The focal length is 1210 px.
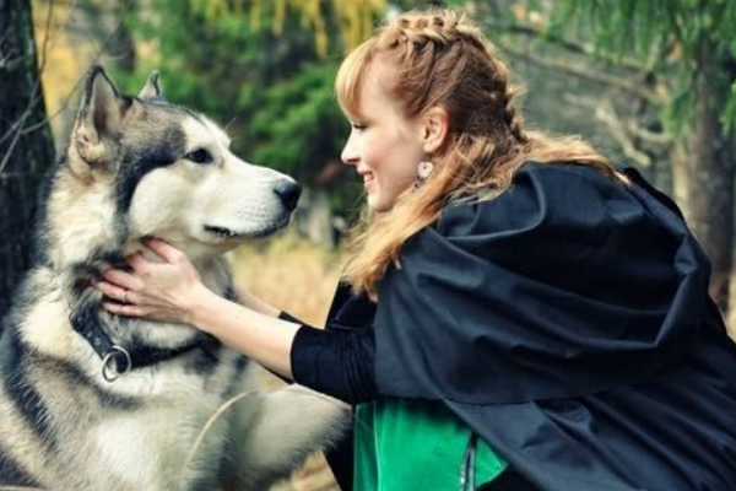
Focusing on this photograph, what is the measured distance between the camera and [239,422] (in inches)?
142

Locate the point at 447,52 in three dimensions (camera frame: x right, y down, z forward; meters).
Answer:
(0.22, -0.53, 3.33)

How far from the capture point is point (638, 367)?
3143mm

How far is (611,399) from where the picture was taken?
314cm

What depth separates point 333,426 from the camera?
3.69 meters

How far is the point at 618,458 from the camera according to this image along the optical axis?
3037 mm

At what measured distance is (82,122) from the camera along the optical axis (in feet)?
11.0

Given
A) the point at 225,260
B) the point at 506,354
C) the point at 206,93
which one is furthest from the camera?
the point at 206,93

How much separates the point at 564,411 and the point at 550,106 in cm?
1215

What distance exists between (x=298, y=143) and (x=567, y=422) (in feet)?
37.0

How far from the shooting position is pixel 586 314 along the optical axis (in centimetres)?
310

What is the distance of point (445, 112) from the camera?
330 centimetres

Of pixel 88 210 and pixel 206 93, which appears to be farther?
pixel 206 93

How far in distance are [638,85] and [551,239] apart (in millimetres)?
5573

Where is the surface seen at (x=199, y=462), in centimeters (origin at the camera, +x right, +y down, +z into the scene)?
(-48, 62, 343)

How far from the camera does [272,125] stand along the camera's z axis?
14.3 m

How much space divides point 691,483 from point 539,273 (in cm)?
65

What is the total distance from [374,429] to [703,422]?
0.89m

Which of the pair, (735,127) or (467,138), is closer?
(467,138)

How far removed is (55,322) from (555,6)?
3.96 meters

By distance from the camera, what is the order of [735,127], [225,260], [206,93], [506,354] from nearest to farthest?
[506,354] < [225,260] < [735,127] < [206,93]

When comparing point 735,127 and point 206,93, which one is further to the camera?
point 206,93

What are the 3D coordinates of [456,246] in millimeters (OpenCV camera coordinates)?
(227, 2, 3080)
